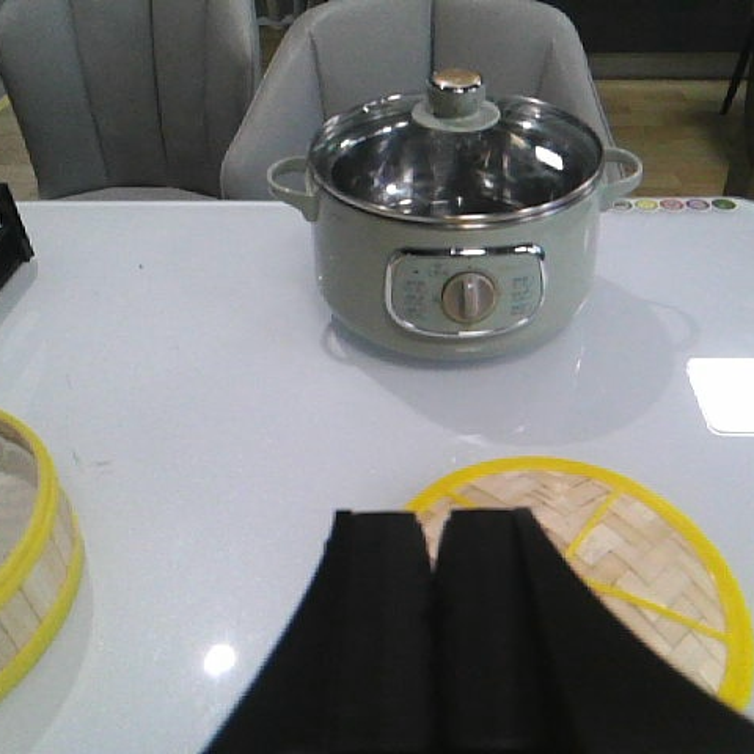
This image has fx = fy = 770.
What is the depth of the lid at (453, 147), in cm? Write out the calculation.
Real size ≈ 23.0 cm
Endpoints: (317, 135), (601, 160)
Size in the image = √((601 − 317)² + (160 − 135)²) = 285 px
Depth = focal length × real size ÷ size in the image = 770 × 23.0 ÷ 285 = 62.1 cm
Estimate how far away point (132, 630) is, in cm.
45.4
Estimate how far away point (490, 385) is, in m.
0.623
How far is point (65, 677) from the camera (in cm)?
43.2
